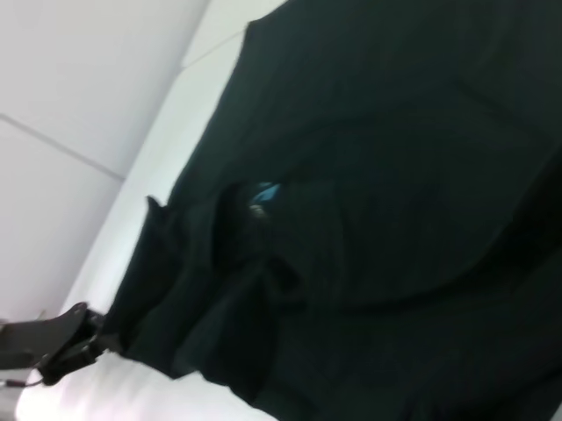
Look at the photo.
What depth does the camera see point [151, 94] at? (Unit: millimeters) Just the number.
931
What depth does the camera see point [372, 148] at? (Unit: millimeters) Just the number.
349
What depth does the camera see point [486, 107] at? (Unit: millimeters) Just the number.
285
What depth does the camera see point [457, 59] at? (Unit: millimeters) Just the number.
322
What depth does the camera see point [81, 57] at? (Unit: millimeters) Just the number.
859
